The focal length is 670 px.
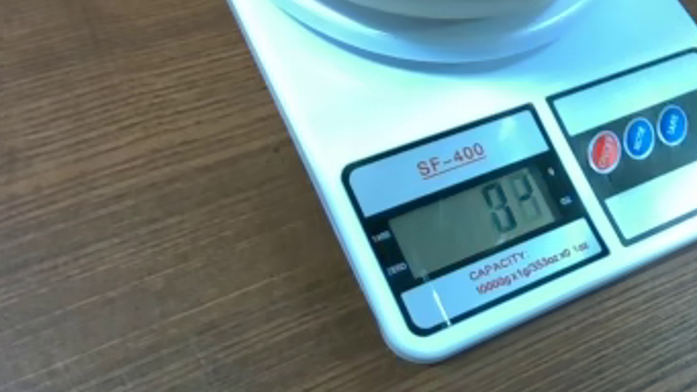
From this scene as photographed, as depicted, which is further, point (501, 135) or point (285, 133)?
point (285, 133)

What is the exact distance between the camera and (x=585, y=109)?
215 millimetres

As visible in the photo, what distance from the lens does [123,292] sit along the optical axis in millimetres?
208

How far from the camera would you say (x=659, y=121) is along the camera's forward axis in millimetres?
215

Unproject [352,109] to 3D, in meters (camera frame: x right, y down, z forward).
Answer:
(0.002, -0.026, 0.211)

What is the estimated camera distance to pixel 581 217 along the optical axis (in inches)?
7.91

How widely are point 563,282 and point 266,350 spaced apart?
0.091m

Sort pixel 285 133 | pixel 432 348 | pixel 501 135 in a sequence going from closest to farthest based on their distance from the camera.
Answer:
pixel 432 348 → pixel 501 135 → pixel 285 133

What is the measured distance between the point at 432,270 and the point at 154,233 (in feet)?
0.287

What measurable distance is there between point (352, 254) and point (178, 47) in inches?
4.21

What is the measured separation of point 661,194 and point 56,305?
189 millimetres

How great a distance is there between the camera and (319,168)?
0.203 meters

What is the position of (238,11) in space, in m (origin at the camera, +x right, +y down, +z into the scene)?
(-0.035, -0.061, 0.235)

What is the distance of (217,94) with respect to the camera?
0.792 ft

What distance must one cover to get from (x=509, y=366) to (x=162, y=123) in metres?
0.139

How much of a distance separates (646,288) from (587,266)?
0.105ft

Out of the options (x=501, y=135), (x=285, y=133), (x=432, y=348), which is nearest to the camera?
(x=432, y=348)

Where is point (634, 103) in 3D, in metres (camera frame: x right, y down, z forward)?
(0.097, -0.032, 0.217)

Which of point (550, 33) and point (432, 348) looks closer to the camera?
point (432, 348)

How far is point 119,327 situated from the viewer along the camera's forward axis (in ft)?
0.667

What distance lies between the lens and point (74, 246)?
0.705 feet

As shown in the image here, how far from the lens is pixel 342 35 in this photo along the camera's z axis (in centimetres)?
21.3
